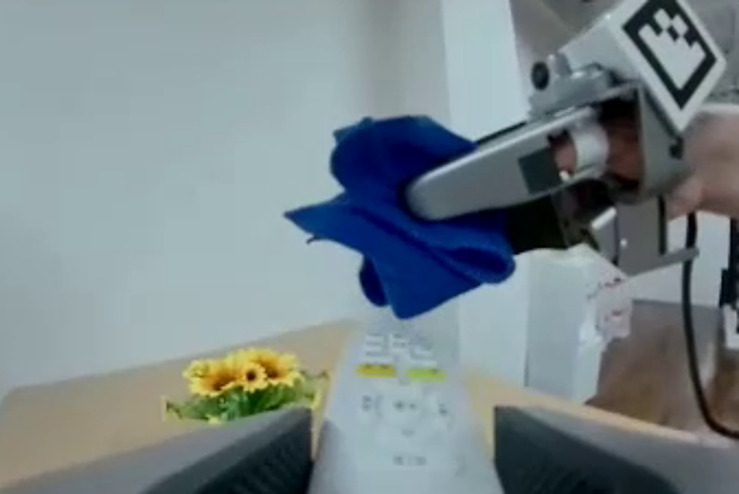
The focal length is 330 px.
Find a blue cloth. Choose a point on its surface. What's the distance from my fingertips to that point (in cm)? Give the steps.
Where the fingertips would meet: at (402, 403), depth ≈ 11.0 cm
Blue cloth: at (422, 264), depth ≈ 15.9 cm
Forward = object depth − fingertip depth = 15.9 − 11.0 = 4.9 cm
Right of the fingertips ≈ 1.3 cm
Down from the fingertips ≈ -4.7 cm
Distance = √(forward² + right² + down²) = √(4.9² + 1.3² + (-4.7)²) = 6.9 cm
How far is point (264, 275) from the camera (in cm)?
93.3
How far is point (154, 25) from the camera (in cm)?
67.8
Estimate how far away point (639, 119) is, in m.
0.13
